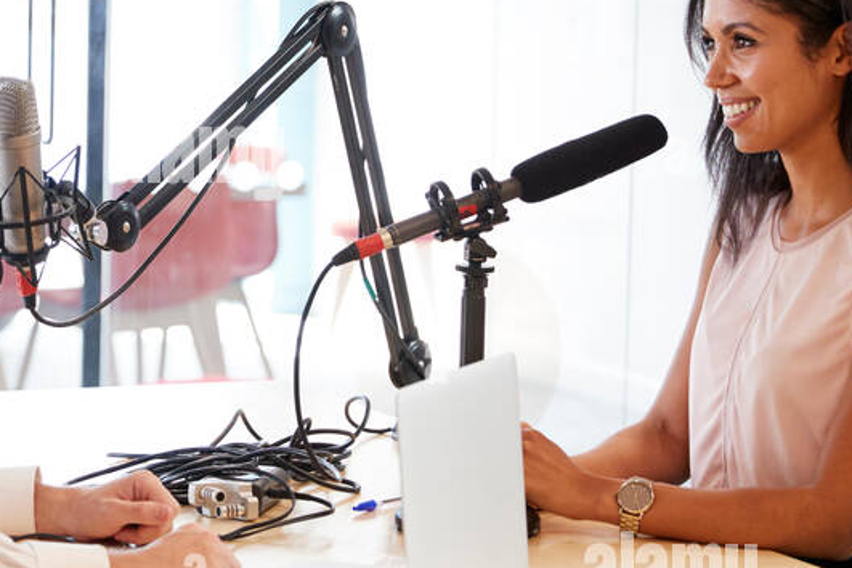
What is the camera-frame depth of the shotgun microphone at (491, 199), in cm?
186.3
